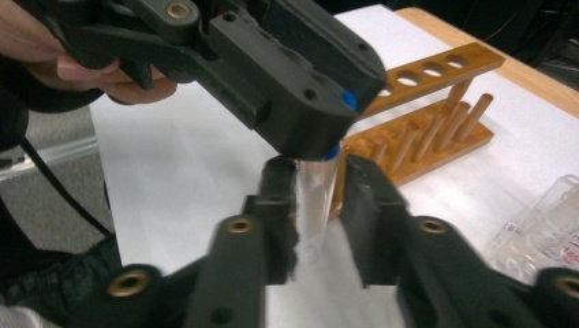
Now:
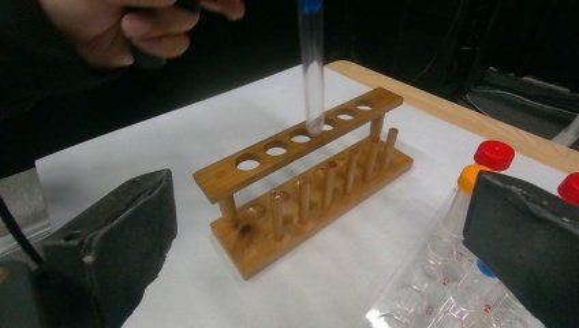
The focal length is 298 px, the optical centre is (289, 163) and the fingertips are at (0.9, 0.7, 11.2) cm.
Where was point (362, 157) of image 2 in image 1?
[444, 123]
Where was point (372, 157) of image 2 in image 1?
[454, 124]
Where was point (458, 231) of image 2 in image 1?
[568, 229]
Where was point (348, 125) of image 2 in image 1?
[435, 83]
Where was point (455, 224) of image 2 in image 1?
[569, 221]
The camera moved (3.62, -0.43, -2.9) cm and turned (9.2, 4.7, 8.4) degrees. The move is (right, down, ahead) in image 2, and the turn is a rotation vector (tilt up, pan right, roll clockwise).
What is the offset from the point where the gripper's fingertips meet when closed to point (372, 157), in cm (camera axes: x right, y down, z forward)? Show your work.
Same point in image 1: (454, 124)
Lens distortion: small
With the camera's turn undone = (454, 124) rotated by (-9.2, -4.7, -8.4) degrees = (418, 152)
Shift in x = 418 - 372 = 46 px
Pixels from centre = 418 - 289 = 129 px
Depth = (focal length · move right - pixels from centre · move ahead) / shift = (298 · 3.62 - 129 · (-2.9)) / 46 = (1078.76 - (-374.1)) / 46 = 1452.86 / 46 = 31.6 cm
Right of the camera = (x - centre x) · depth / focal length = (372 - 289) · 31.6 / 298 = 8.8 cm
Down from the camera = (y - centre y) · depth / focal length = (157 - 163) · 31.6 / 298 = -0.6 cm
Offset = (right, down, depth) - fingertips = (8.8, -0.6, 31.6) - (0.9, 0.7, 11.2) = (7.9, -1.3, 20.4) cm
Between the fingers? no
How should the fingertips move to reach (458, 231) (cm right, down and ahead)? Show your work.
Same point in image 1: (568, 229)
Lens distortion: small
With the camera's turn undone = (568, 229) rotated by (-9.2, -4.7, -8.4) degrees = (544, 235)
Shift in x = 544 - 458 = 86 px
Pixels from centre = 544 - 289 = 255 px
Depth = (focal length · move right - pixels from centre · move ahead) / shift = (298 · 3.62 - 255 · (-2.9)) / 86 = (1078.76 - (-739.5)) / 86 = 1818.26 / 86 = 21.1 cm
Right of the camera = (x - centre x) · depth / focal length = (458 - 289) · 21.1 / 298 = 12.0 cm
Down from the camera = (y - centre y) · depth / focal length = (231 - 163) · 21.1 / 298 = 4.8 cm
Offset = (right, down, depth) - fingertips = (12.0, 4.8, 21.1) - (0.9, 0.7, 11.2) = (11.1, 4.1, 9.9) cm
Between the fingers? no
